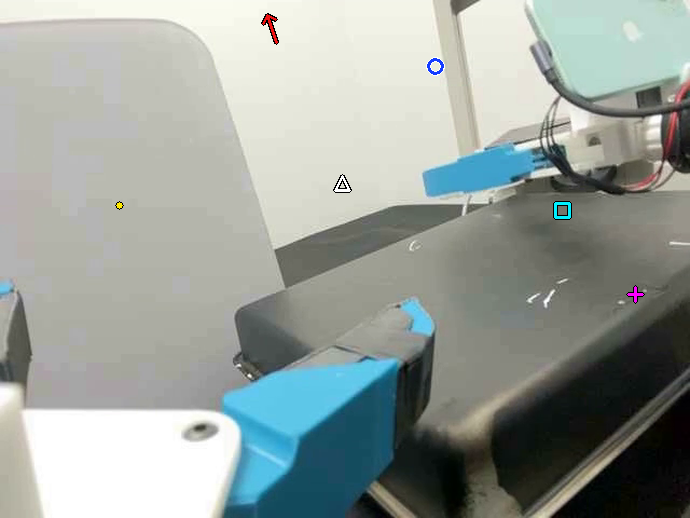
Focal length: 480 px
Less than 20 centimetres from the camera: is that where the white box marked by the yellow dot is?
no

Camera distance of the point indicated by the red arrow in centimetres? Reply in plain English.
Roughly 116 centimetres from the viewpoint.

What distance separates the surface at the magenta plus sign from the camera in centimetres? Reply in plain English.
Around 24 centimetres.

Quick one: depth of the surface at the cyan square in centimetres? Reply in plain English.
Close to 41 centimetres.

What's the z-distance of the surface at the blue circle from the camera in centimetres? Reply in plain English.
112 centimetres from the camera.

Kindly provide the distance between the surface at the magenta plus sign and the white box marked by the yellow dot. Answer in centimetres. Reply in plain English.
34 centimetres

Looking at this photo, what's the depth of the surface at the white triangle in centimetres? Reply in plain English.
Approximately 131 centimetres.

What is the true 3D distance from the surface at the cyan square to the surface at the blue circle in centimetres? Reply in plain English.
Estimated: 81 centimetres.

